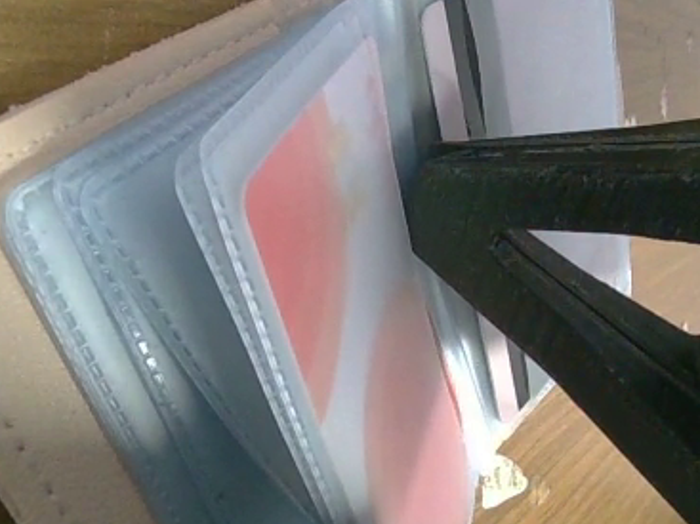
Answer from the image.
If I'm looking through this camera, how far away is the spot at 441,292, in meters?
0.134 m.
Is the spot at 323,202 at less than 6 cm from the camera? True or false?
False.
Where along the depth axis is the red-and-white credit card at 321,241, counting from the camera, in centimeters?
9.5 cm.
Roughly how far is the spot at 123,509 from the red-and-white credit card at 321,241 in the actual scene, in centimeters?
4.0 cm.
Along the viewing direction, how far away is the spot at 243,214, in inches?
3.1 in.
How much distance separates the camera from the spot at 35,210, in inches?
2.8 in.
